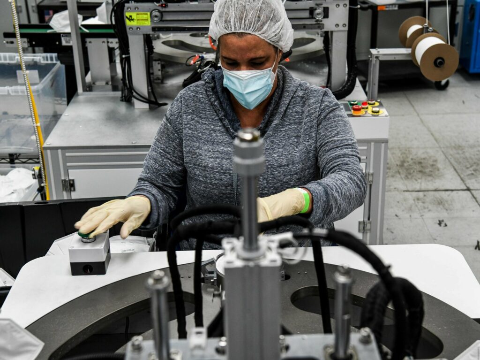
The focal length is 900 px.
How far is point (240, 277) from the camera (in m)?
1.473
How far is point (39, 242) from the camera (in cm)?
265.1
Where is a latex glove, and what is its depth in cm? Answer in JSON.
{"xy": [115, 216], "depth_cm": 215.0}
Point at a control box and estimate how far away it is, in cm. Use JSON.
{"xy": [364, 108], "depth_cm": 326.3}
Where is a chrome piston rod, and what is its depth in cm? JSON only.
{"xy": [249, 177], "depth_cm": 144.2}
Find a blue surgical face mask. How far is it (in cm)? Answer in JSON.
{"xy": [249, 85], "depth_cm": 234.6}
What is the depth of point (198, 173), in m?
2.412
